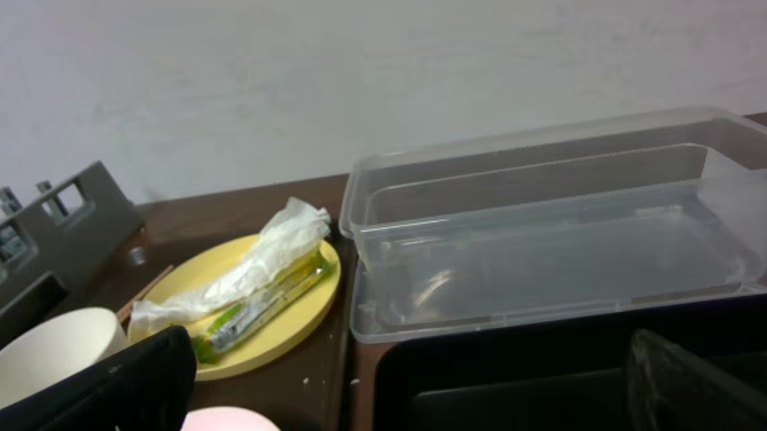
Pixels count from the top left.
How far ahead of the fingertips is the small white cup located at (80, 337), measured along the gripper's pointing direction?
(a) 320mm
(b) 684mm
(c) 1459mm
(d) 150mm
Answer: d
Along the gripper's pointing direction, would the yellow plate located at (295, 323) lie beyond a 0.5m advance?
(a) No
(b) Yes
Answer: a
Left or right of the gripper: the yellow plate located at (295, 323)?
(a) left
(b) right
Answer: a
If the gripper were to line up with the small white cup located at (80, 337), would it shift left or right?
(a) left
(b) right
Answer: a
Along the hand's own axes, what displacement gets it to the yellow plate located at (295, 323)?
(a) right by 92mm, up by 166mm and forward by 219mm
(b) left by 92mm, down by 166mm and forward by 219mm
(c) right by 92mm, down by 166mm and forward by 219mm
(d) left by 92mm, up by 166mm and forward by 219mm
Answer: b
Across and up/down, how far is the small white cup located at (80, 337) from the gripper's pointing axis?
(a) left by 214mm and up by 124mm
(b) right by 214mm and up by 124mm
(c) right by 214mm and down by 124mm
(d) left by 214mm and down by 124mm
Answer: d
